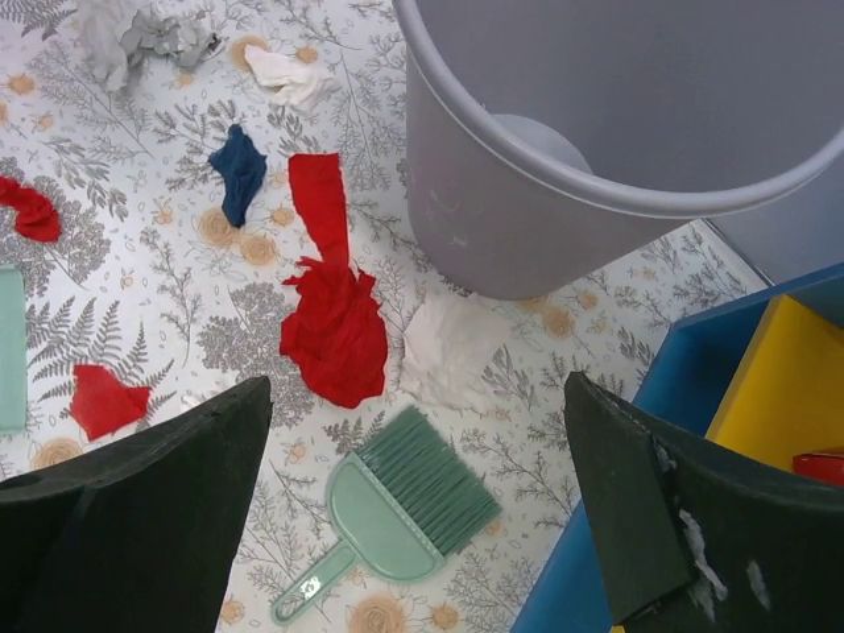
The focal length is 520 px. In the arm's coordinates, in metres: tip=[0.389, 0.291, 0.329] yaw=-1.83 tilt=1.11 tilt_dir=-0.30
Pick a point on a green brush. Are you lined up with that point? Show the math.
Green brush: at (396, 508)
Spot straight below the gripper: (387, 428)
Gap right in the image ~ 0.008 m
Gap up in the image ~ -0.065 m
Image right, in the arm's axes = (cos(yaw), sin(yaw)) = (cos(-1.83), sin(-1.83)) = (-0.256, -0.967)
Image up, in the arm's axes = (-sin(yaw), cos(yaw)) = (0.967, -0.256)
Move = gap right * image right + gap up * image up = 0.008 * (-0.256, -0.967) + (-0.065) * (0.967, -0.256) = (-0.065, 0.009) m
Goal = tip + move = (0.389, 0.291) + (-0.065, 0.009) = (0.324, 0.300) m
Distance to move = sqrt((-0.065)**2 + 0.009**2) = 0.066 m
Lined up (within 0.02 m)? 0.066 >= 0.02, so no
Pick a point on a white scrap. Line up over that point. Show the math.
White scrap: at (449, 350)
Spot straight below the gripper: (387, 428)
Gap right in the image ~ 0.051 m
Gap up in the image ~ 0.067 m
Image right, in the arm's axes = (cos(yaw), sin(yaw)) = (cos(-1.83), sin(-1.83)) = (-0.256, -0.967)
Image up, in the arm's axes = (-sin(yaw), cos(yaw)) = (0.967, -0.256)
Move = gap right * image right + gap up * image up = 0.051 * (-0.256, -0.967) + 0.067 * (0.967, -0.256) = (0.052, -0.066) m
Goal = tip + move = (0.389, 0.291) + (0.052, -0.066) = (0.441, 0.225) m
Distance to move = sqrt(0.052**2 + (-0.066)**2) = 0.084 m
Lined up to begin with (within 0.02 m)? 0.084 >= 0.02, so no
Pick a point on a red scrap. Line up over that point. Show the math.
Red scrap: at (332, 323)
Spot straight below the gripper: (387, 428)
Gap right in the image ~ -0.049 m
Gap up in the image ~ 0.085 m
Image right, in the arm's axes = (cos(yaw), sin(yaw)) = (cos(-1.83), sin(-1.83)) = (-0.256, -0.967)
Image up, in the arm's axes = (-sin(yaw), cos(yaw)) = (0.967, -0.256)
Move = gap right * image right + gap up * image up = -0.049 * (-0.256, -0.967) + 0.085 * (0.967, -0.256) = (0.095, 0.026) m
Goal = tip + move = (0.389, 0.291) + (0.095, 0.026) = (0.484, 0.317) m
Distance to move = sqrt(0.095**2 + 0.026**2) = 0.098 m
Lined up to begin with (within 0.02 m)? 0.098 >= 0.02, so no
